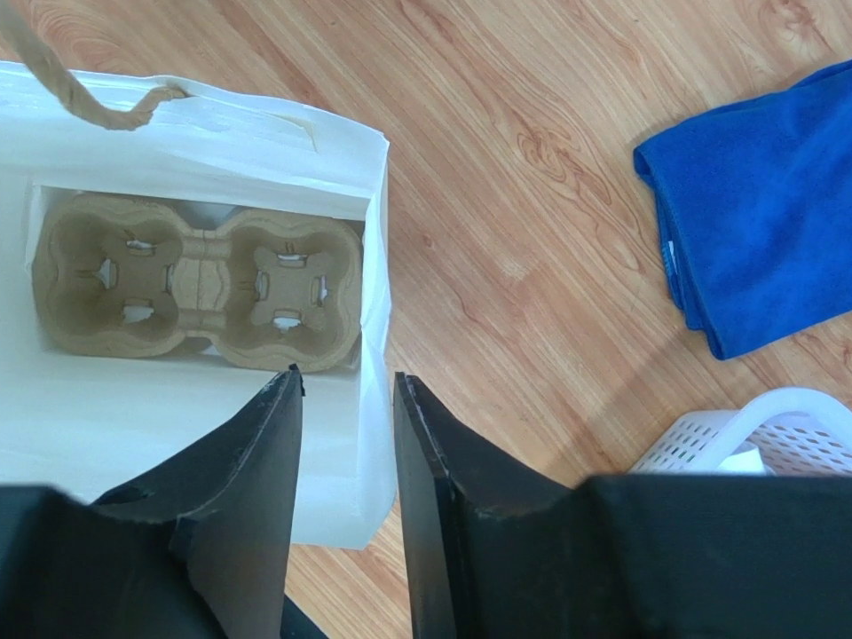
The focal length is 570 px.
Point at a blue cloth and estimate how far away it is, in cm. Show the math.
Location: (781, 201)
Opposite edges: (749, 99), (829, 318)
Size in the image = sqrt((829 - 749)^2 + (318 - 99)^2) = 233 px
Actual size: about 16.2 cm
Depth = focal length * actual size / size in the image = 570 * 16.2 / 233 = 39.6 cm
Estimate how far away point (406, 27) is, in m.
0.397
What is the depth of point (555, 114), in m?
0.403
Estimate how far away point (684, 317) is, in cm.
40.9
